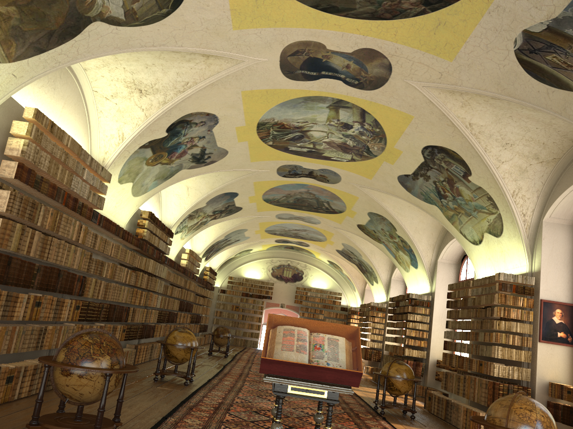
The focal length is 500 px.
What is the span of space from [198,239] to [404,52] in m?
19.6

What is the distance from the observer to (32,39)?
755 cm

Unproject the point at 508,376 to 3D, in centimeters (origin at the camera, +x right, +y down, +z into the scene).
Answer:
(509, 349, 1138)

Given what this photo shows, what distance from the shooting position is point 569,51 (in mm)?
7747

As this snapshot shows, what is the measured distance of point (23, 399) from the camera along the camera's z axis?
8.42 m

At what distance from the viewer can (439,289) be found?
1961 centimetres

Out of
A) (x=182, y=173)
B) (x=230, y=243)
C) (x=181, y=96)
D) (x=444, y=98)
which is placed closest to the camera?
(x=444, y=98)

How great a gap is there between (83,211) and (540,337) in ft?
35.2

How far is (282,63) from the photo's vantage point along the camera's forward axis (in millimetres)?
10839

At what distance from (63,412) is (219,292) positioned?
29477 millimetres

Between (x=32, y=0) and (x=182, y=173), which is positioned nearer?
(x=32, y=0)

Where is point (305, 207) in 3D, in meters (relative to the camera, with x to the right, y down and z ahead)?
(0.90, -0.81, 23.70)

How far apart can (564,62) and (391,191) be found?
9356mm

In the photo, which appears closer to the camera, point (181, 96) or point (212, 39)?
point (212, 39)

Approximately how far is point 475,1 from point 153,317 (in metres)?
15.0

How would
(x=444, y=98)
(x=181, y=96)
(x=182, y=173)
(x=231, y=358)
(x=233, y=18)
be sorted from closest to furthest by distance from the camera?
(x=233, y=18)
(x=444, y=98)
(x=181, y=96)
(x=182, y=173)
(x=231, y=358)

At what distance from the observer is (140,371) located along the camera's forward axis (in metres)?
14.1

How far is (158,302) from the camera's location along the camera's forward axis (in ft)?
61.8

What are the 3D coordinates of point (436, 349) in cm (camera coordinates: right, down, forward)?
(578, 485, 1915)

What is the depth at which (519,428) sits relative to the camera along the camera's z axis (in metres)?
6.28

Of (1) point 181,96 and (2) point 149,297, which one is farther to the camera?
(2) point 149,297

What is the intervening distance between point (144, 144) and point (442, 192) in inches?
338

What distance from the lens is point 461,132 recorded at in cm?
1147
